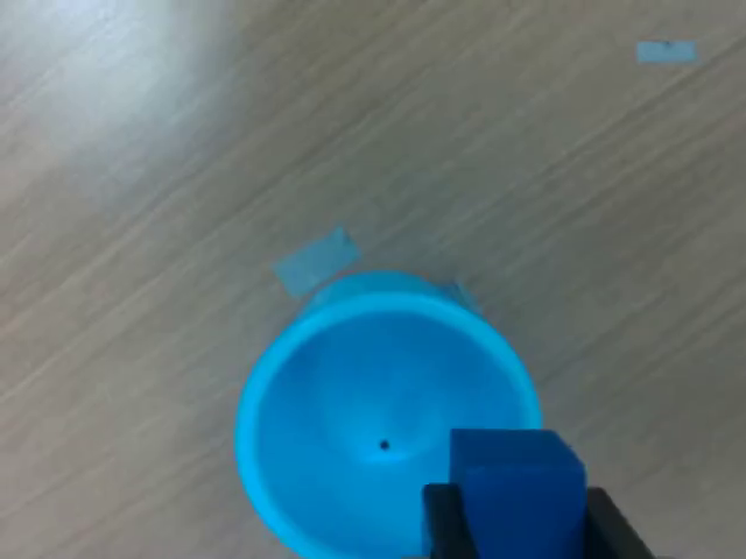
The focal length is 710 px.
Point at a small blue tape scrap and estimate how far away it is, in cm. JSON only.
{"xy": [328, 255], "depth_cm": 29.4}
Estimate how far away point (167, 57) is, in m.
0.275
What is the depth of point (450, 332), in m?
0.292
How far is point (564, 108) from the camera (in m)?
0.284
